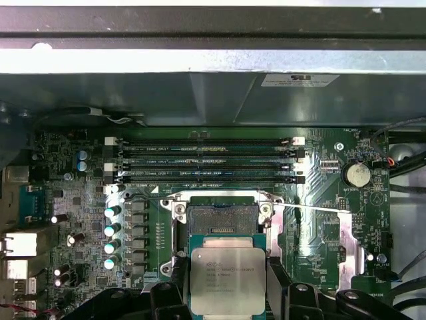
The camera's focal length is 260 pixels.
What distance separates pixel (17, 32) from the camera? 2.8 in.
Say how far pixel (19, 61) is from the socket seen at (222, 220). 6.9 in.
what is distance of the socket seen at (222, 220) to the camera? 8.6 in.
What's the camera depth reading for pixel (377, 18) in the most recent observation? 2.8 in.
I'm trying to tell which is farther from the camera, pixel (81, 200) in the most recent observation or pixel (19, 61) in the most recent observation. Pixel (81, 200) in the most recent observation.
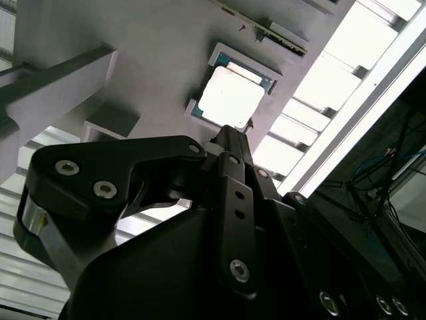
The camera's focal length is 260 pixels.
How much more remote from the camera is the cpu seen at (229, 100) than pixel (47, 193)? 5.5 in.
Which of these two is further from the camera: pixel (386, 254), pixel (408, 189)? Pixel (386, 254).
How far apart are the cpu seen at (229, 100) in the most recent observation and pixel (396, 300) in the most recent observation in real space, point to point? 6.3 in.
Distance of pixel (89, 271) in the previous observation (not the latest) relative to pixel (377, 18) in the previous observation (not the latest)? 9.7 in.
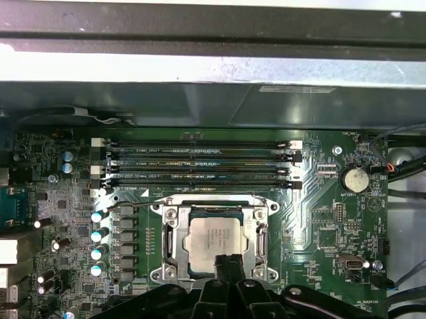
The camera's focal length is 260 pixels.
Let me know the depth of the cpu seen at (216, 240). 8.1 in.
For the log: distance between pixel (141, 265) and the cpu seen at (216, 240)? 2.6 in.
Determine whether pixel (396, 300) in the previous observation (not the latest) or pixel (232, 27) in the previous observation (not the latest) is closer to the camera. Pixel (396, 300) in the previous observation (not the latest).
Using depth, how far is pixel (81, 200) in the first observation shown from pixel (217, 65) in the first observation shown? 7.7 in.
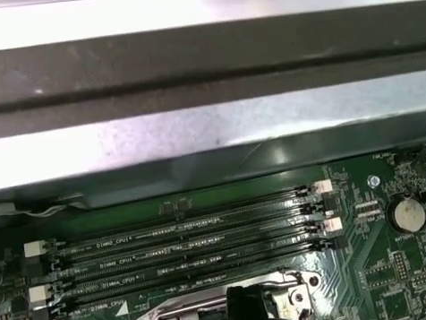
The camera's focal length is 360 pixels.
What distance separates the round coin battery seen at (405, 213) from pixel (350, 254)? 1.6 in.
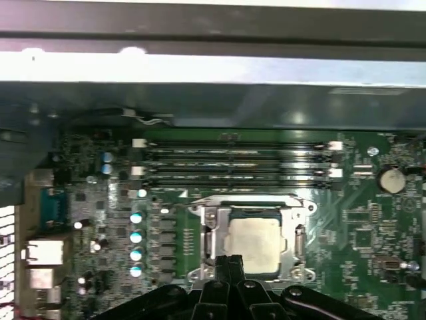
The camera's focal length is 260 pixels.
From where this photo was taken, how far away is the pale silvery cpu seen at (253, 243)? 8.1 in.
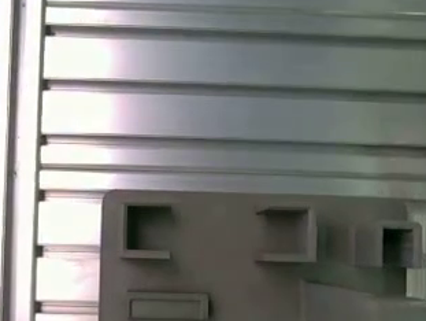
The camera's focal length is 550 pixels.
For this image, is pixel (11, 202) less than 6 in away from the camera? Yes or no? No.
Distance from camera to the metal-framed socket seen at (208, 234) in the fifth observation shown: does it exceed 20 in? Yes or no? No.
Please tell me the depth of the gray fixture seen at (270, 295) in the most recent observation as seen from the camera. 14.9 in.
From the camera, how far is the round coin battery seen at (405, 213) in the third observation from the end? 8.1 in.
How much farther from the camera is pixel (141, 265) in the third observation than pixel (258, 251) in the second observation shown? 5.4 in.
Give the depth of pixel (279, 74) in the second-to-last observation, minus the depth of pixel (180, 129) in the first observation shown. -6.3 in.
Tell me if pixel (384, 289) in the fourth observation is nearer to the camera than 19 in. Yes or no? Yes.
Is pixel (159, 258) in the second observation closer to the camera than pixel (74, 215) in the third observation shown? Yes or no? Yes.
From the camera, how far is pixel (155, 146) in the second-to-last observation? 8.2 in.
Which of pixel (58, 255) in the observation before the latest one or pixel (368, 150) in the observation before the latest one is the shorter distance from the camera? Pixel (58, 255) in the observation before the latest one.
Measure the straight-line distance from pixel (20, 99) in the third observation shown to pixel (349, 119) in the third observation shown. 7.5 in.
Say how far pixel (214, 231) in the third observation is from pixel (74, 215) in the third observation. 4.5 in.
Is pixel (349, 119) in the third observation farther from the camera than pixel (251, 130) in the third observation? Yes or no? No.
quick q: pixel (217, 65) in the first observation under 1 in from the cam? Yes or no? No.
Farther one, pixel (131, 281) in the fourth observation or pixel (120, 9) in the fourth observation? Pixel (120, 9) in the fourth observation.
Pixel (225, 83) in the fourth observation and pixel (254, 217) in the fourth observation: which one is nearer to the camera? Pixel (225, 83) in the fourth observation.
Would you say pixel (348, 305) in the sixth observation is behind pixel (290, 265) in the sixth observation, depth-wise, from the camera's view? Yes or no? No.
